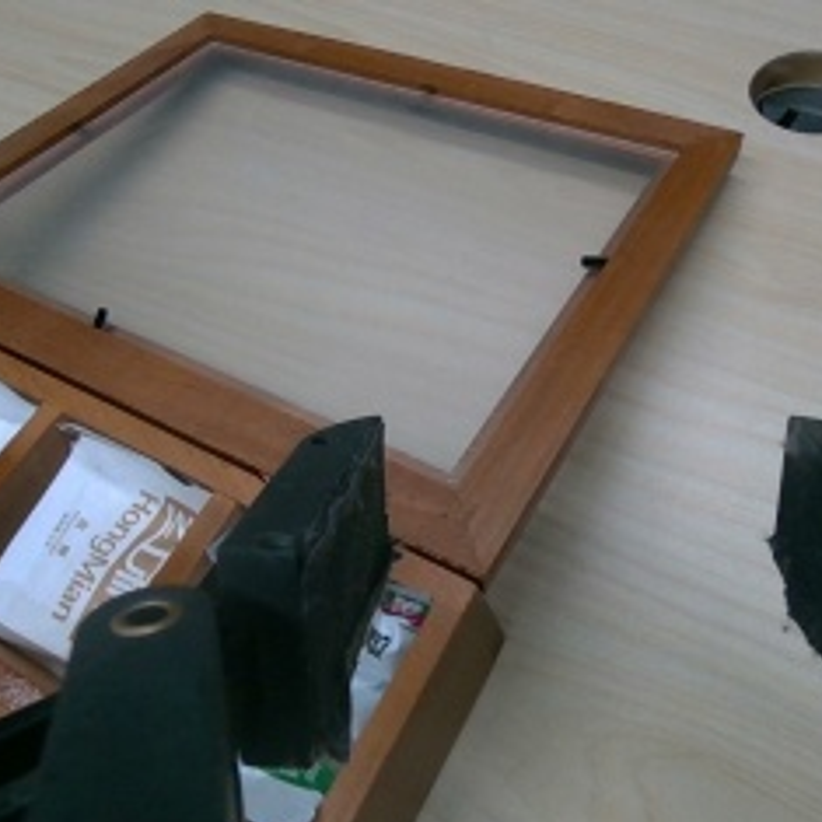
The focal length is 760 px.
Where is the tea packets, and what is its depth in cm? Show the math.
Pixel: (92, 533)
Edge pixels: (31, 652), (142, 457)
Size in pixels = sqrt((142 - 31)^2 + (652 - 457)^2) = 224 px
Physical size ≈ 5.3 cm
Depth = focal length * physical size / size in pixels = 760 * 5.3 / 224 = 18.0 cm
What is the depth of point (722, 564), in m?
0.22
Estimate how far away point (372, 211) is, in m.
0.30
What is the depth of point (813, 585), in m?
0.09
